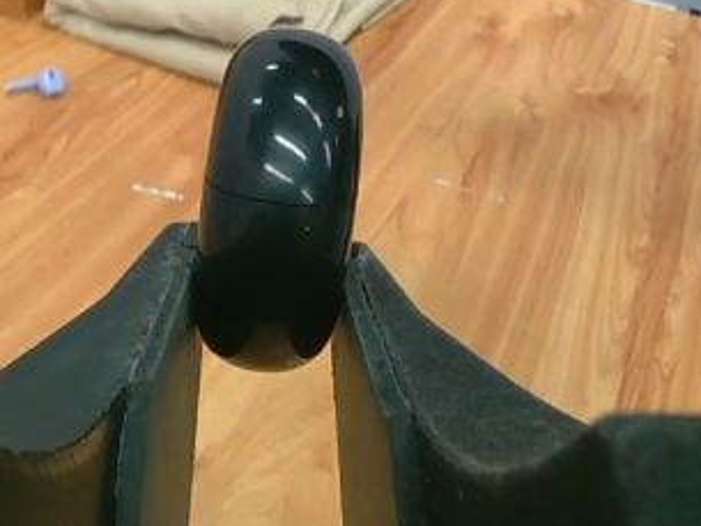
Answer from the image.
For the lilac earbud located at (51, 81), the stationary target, which direction must the black earbud located at (281, 191) be moved horizontally in the image? -> Left
Quick one: the black earbud located at (281, 191) narrower than 0.9 cm? (Y/N) -> N
In camera depth, does carrying the black earbud located at (281, 191) to the lilac earbud located at (51, 81) take it farther from the lens or closer to the lens? -> Farther
Vertically in the frame, which direction is the black earbud located at (281, 191) from the lilac earbud located at (51, 81): down or up? -> Down
